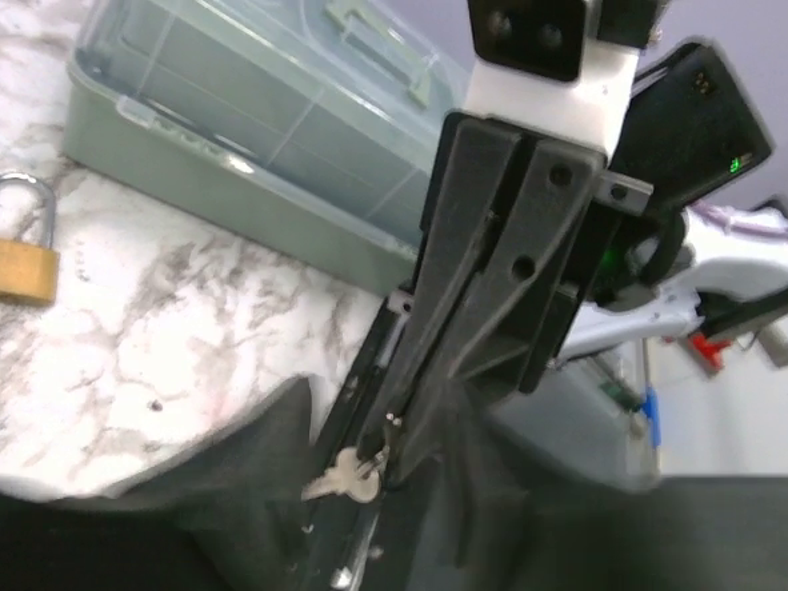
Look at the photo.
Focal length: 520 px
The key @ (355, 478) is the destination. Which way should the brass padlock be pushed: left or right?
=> Right
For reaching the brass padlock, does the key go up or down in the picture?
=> Up
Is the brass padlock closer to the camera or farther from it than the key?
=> Farther
